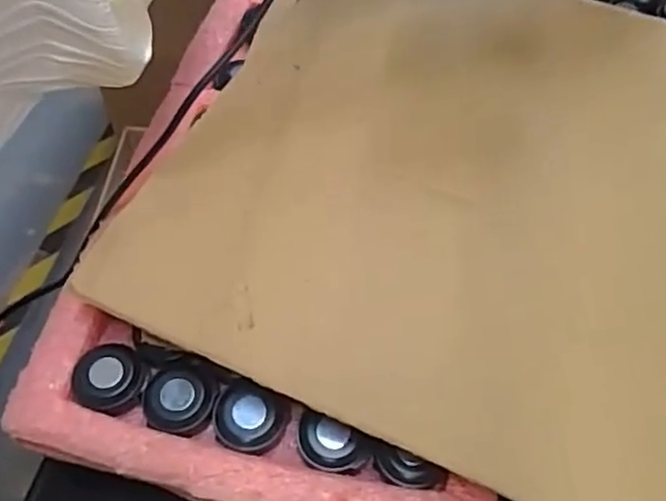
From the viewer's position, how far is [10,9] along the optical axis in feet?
0.71

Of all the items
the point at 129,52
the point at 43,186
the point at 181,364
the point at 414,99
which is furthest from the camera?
the point at 43,186

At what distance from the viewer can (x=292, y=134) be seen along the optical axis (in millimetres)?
320

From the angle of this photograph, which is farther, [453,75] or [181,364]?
[453,75]

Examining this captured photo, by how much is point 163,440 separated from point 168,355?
3.7 centimetres

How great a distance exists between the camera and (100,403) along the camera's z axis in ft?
0.88

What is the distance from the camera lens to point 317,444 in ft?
0.85

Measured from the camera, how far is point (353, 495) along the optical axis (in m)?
0.25

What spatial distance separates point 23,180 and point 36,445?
1173 mm

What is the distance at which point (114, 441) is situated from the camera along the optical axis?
0.843ft

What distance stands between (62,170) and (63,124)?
91 mm

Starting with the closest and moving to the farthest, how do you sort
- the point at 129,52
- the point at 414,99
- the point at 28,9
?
the point at 28,9
the point at 129,52
the point at 414,99

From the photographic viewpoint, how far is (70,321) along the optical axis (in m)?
0.29

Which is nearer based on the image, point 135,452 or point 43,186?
point 135,452

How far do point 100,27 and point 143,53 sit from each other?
0.094 ft

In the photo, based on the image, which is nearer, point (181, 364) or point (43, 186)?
point (181, 364)

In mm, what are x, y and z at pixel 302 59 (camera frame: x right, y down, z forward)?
(-16, -101, 348)

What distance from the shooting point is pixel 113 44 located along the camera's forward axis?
0.801 ft

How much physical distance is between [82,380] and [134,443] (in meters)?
0.04

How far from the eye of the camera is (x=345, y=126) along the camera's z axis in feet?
1.05

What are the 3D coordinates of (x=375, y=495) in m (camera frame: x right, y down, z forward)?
(0.016, 0.092, 0.246)

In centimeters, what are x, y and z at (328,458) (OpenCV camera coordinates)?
(-0.2, 8.2, 25.8)

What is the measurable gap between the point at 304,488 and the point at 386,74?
0.669 ft
